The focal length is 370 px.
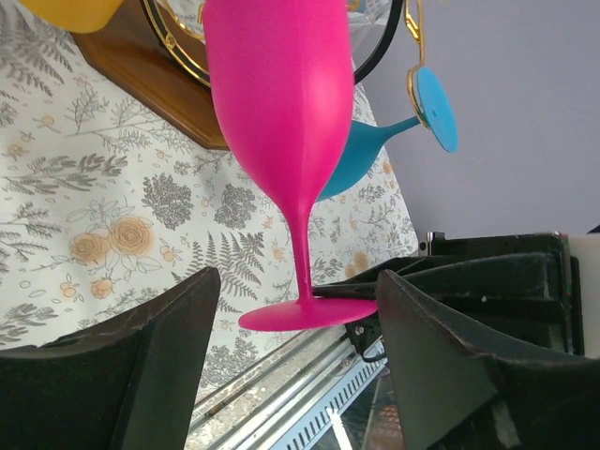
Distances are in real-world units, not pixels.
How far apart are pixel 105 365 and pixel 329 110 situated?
14.6 cm

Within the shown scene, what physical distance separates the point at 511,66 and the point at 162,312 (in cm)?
80.7

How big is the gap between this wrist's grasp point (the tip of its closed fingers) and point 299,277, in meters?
0.047

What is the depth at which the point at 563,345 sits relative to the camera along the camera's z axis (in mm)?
164

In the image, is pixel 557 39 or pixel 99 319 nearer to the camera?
pixel 99 319

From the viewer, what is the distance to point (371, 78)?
0.831 meters

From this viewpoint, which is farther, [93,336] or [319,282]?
[319,282]

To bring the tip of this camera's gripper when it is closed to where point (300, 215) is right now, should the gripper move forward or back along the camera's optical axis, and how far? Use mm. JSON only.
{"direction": "forward", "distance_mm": 43}

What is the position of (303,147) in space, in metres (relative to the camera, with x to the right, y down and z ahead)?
(0.001, -0.039, 0.175)

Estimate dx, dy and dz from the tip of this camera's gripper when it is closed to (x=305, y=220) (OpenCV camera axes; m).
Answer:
(0.005, -0.023, 0.045)

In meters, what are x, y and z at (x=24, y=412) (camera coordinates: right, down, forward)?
(-0.039, 0.026, 0.051)

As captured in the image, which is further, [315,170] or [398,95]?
[398,95]

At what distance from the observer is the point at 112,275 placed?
33.7cm

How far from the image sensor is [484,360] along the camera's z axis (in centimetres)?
6.1

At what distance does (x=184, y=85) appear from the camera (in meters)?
0.433

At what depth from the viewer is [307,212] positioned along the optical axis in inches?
7.63

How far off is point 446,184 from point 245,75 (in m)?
0.731

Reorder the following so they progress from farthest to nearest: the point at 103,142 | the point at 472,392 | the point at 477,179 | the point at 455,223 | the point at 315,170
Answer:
1. the point at 455,223
2. the point at 477,179
3. the point at 103,142
4. the point at 315,170
5. the point at 472,392

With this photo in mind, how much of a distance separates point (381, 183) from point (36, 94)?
0.586 m

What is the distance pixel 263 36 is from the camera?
0.547 feet

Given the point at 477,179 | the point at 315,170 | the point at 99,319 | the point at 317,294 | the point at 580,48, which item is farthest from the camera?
the point at 477,179

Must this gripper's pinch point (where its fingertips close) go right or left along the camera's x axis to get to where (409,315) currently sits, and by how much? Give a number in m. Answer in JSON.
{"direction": "right", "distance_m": 0.034}

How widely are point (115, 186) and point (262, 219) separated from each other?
18.7cm

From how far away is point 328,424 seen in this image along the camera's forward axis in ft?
1.584

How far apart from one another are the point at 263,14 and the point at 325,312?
14.3 centimetres

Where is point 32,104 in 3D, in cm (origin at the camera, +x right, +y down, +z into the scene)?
(-24.3, -11.3, 32.4)

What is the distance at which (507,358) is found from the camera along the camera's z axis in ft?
0.201
